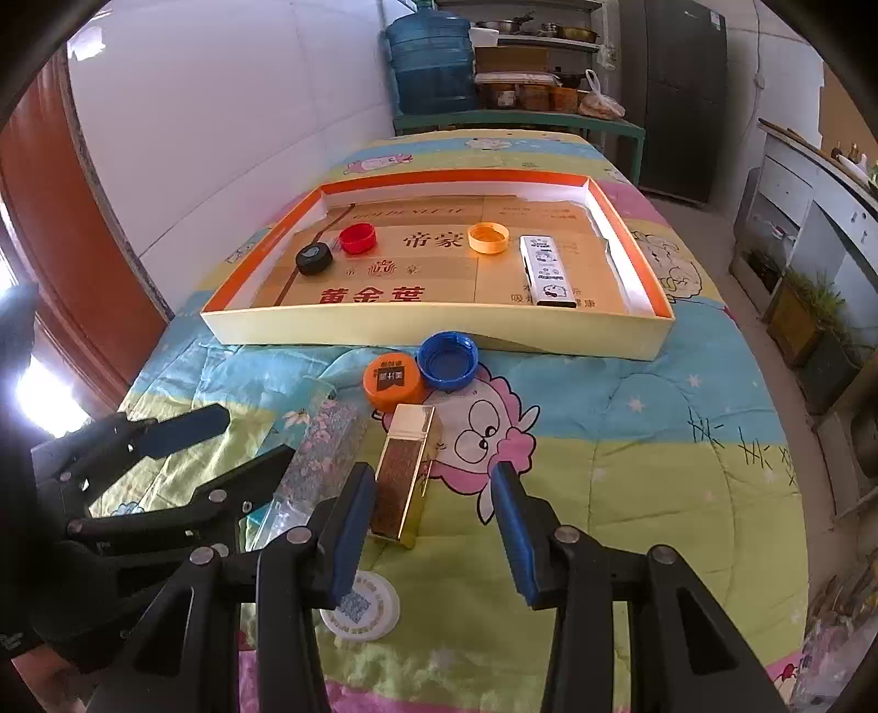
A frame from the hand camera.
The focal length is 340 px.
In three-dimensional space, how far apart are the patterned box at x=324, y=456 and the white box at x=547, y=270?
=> about 17 cm
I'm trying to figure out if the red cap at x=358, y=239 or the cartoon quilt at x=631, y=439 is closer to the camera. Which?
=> the cartoon quilt
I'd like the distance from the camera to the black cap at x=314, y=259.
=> about 24 cm
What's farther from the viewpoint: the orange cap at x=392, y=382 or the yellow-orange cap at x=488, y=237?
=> the yellow-orange cap
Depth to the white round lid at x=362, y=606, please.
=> about 10 cm
